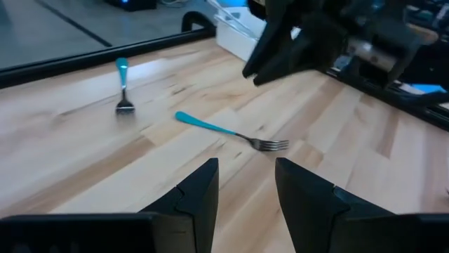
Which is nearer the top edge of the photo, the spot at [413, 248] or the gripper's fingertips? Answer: The gripper's fingertips.
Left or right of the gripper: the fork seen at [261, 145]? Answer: Right.
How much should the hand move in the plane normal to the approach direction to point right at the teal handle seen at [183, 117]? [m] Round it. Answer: 0.08 m to the left / 0.05 m down.
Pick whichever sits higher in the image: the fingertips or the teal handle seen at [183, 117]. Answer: The teal handle seen at [183, 117].
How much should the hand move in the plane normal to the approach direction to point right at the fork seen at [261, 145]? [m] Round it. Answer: 0.04 m to the right / 0.08 m down.
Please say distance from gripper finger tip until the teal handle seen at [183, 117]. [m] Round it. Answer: 0.26 m.
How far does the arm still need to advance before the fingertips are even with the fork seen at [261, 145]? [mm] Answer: 215 mm.
